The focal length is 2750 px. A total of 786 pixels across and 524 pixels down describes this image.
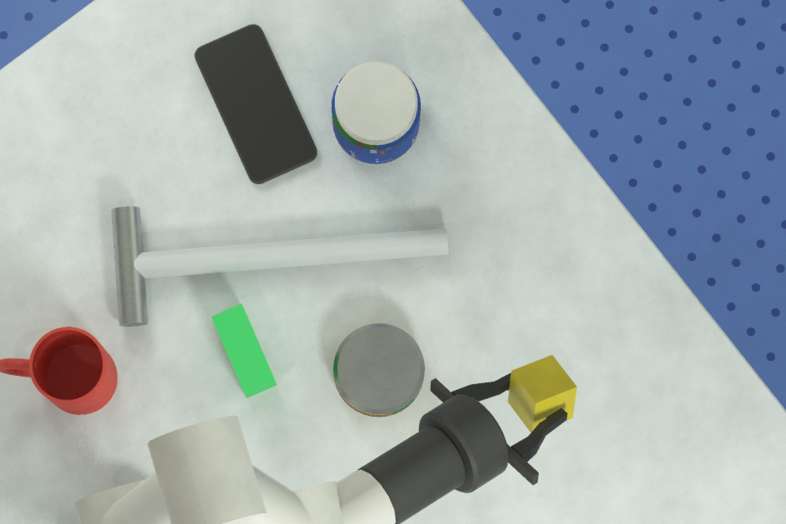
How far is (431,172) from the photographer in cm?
260.8

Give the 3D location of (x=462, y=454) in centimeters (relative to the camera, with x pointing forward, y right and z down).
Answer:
(226.1, 5.7, 15.9)

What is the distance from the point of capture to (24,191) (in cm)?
260.3

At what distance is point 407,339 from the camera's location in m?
2.549

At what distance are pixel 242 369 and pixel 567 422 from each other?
309 mm

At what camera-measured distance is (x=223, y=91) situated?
8.563 ft

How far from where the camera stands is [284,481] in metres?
2.564

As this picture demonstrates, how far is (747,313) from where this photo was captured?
341.0 centimetres

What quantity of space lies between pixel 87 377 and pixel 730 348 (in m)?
0.605

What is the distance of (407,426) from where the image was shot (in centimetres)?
257.3

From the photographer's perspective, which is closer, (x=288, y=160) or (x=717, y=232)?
(x=288, y=160)

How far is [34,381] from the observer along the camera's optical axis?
2464 mm

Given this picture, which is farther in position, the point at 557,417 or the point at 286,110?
the point at 286,110

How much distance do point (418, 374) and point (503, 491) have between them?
5.40 inches

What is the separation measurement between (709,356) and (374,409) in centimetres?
32.1

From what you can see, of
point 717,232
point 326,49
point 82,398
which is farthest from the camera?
point 717,232

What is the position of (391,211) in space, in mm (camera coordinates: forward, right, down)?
(2602, -1, -48)

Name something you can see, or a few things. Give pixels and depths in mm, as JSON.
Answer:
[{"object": "hammer", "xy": [246, 257], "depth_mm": 2569}, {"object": "jar", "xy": [376, 112], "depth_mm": 2518}]
